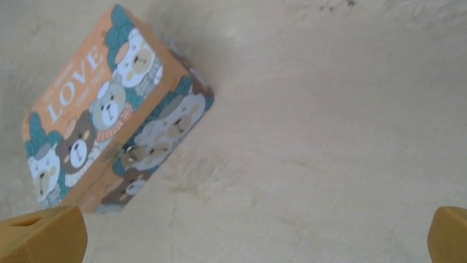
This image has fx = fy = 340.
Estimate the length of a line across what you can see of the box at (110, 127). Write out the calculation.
Actual span: about 14.2 cm
Edges: (54, 80), (158, 168)
Span in the image = sqrt((158 - 54)^2 + (168 - 80)^2) = 136 px
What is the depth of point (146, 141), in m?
0.307
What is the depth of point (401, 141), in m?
0.234
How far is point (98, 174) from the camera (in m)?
0.297
